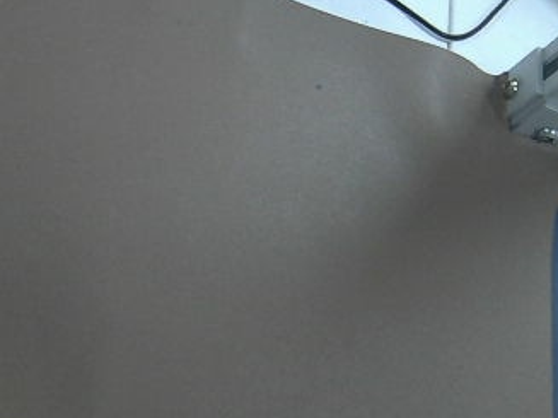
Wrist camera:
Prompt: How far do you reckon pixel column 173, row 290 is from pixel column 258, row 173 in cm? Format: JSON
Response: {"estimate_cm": 6.2}

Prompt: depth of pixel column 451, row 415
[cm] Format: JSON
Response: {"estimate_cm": 30.0}

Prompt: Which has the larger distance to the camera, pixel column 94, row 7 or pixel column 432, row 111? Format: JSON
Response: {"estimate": "pixel column 432, row 111"}

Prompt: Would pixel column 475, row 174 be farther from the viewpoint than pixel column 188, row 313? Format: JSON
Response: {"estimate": true}

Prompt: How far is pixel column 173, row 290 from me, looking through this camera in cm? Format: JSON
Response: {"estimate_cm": 27.4}

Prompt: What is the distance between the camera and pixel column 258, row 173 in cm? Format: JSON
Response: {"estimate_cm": 30.8}

